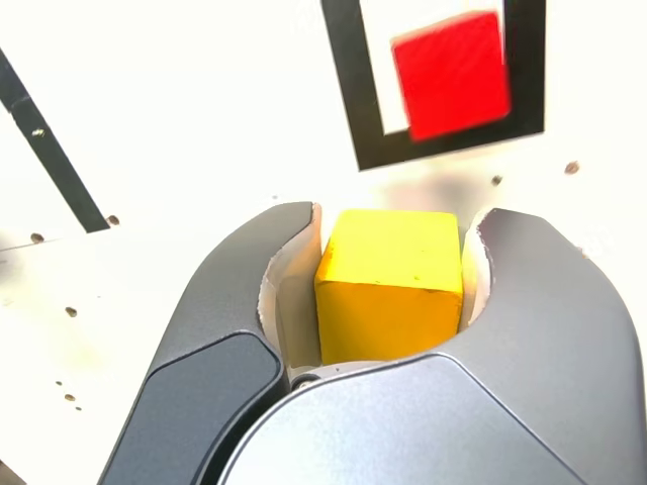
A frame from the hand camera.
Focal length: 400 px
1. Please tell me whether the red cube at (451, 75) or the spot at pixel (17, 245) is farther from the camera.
The spot at pixel (17, 245).
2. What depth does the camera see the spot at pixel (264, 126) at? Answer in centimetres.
21.6 centimetres.
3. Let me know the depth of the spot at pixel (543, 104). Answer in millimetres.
195 millimetres.
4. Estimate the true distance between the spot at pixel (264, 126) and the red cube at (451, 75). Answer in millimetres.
102 millimetres.
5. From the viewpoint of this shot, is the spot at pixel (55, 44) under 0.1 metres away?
No.
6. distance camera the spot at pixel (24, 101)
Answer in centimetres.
22.3 centimetres.
